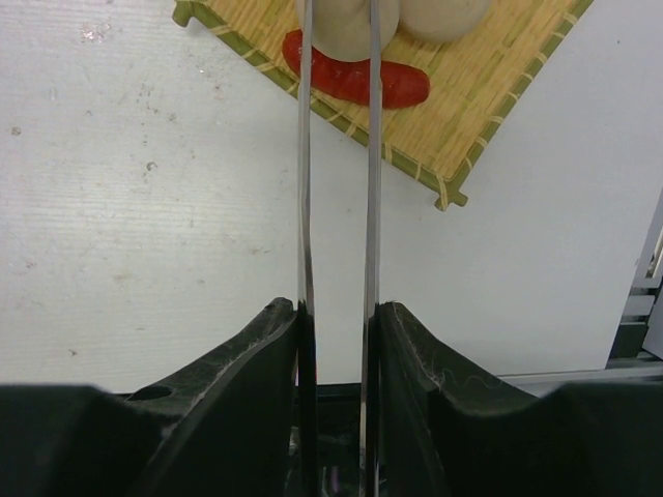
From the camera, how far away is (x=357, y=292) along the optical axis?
35.2 cm

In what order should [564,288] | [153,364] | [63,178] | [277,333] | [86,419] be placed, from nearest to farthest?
[86,419] < [277,333] < [63,178] < [153,364] < [564,288]

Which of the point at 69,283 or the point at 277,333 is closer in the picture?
the point at 277,333

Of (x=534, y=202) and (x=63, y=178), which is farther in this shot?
(x=534, y=202)

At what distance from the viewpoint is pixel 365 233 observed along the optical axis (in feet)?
1.100

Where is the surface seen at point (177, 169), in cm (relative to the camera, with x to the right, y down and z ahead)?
(-10.0, -5.2, 29.7)

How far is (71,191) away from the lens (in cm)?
29.1

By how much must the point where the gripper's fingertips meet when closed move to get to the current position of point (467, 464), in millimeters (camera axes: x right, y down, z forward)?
(13, 5, -102)

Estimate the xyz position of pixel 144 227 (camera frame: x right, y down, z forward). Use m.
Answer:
(-0.126, -0.014, 0.307)

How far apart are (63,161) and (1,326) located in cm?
12.7

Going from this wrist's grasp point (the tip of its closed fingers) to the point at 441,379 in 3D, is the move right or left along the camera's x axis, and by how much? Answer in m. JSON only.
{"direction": "right", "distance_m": 0.018}

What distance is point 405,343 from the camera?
98 millimetres

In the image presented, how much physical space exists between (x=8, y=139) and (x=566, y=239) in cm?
40.6

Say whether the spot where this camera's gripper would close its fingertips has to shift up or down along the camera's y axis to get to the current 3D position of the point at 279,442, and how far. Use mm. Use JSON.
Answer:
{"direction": "down", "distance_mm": 21}

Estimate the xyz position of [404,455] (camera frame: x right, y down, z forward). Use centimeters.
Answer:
(1.2, 3.3, 7.0)

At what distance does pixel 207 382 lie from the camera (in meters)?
0.077

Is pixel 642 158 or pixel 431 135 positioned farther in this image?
pixel 642 158

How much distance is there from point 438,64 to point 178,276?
231 millimetres

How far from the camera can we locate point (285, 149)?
0.998 feet

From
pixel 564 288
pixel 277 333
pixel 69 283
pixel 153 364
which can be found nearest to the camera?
pixel 277 333

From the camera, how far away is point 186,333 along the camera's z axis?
339 millimetres

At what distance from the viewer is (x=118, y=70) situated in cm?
27.2

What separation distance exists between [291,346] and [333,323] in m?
0.252

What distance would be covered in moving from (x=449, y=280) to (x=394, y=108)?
0.489 feet

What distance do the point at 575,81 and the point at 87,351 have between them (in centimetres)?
40.8

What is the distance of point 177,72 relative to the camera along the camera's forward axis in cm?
27.7

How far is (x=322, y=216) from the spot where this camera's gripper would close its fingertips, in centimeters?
18.1
